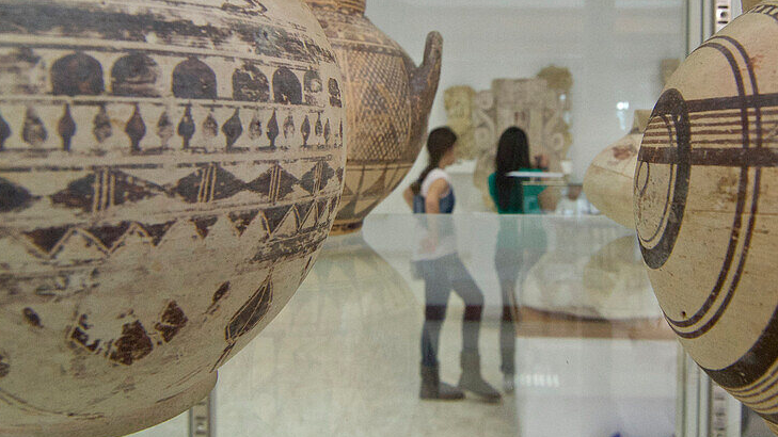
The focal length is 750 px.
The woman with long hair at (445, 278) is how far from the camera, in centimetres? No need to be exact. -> 448 cm
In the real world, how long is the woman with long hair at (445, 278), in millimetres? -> 1630 mm
